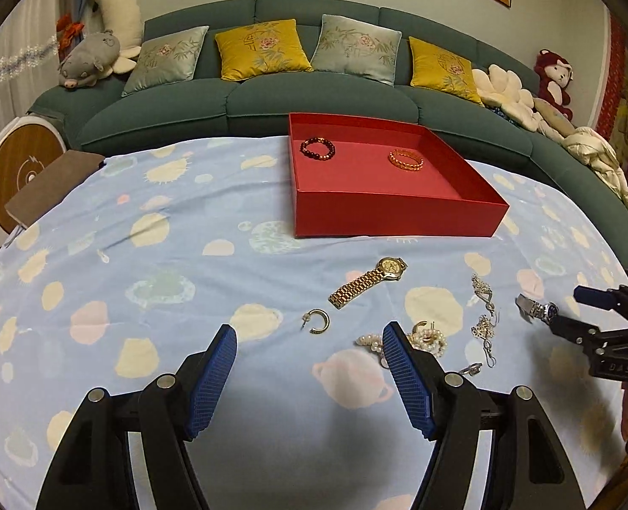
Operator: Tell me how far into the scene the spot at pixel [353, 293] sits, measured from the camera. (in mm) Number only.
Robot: 200
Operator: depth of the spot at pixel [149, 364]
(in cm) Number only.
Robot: 13.5
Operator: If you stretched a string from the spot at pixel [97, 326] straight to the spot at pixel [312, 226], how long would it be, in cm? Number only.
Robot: 20.9
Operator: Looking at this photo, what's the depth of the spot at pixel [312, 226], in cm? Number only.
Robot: 23.0
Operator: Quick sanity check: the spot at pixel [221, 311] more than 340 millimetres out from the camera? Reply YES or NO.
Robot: NO.
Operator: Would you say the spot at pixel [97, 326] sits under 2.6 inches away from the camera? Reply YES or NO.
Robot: NO.
